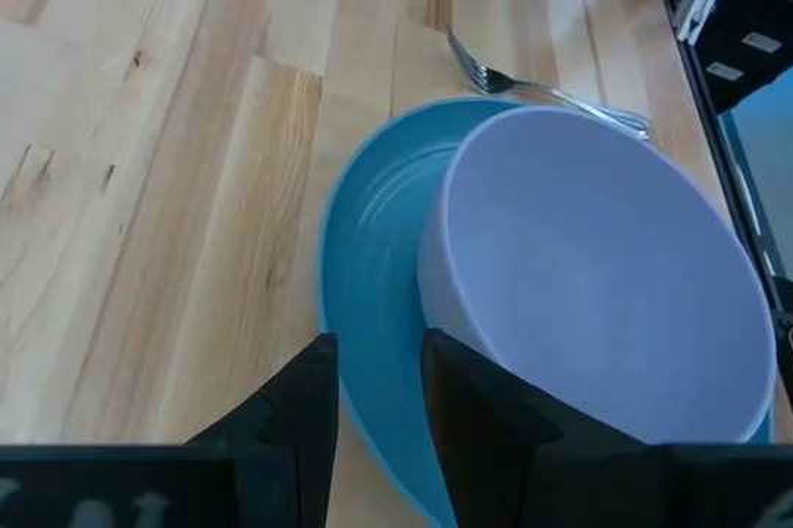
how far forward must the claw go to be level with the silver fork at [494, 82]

around 263 millimetres

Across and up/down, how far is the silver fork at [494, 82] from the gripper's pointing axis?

right by 102 millimetres, then up by 65 millimetres

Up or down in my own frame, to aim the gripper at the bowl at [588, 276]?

down

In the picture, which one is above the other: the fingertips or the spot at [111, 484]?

the fingertips

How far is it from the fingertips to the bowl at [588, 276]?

around 186 millimetres

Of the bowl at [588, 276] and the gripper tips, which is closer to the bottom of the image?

the gripper tips

